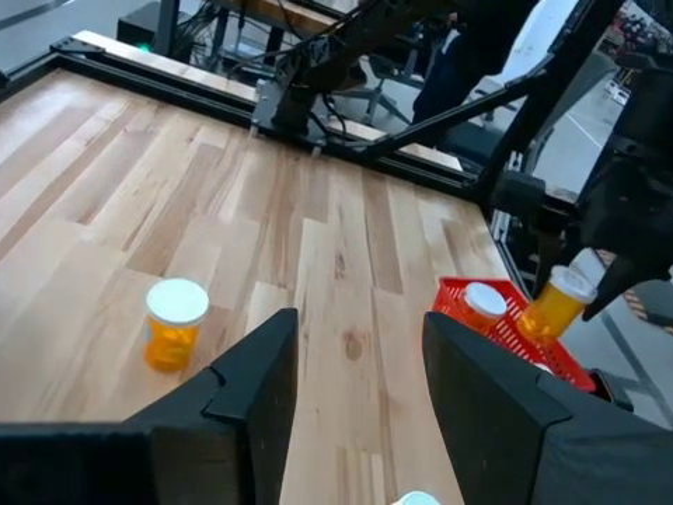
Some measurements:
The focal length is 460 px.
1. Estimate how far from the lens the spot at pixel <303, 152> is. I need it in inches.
The spot at pixel <303, 152> sits about 29.5in away.
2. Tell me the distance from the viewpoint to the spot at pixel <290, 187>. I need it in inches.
Its depth is about 25.5in.
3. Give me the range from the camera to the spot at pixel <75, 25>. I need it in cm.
Maybe 298.0cm.
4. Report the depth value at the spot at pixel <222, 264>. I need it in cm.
48.1cm from the camera.
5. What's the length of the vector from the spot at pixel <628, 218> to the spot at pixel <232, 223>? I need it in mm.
My estimate is 395mm.
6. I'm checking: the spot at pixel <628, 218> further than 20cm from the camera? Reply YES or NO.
YES
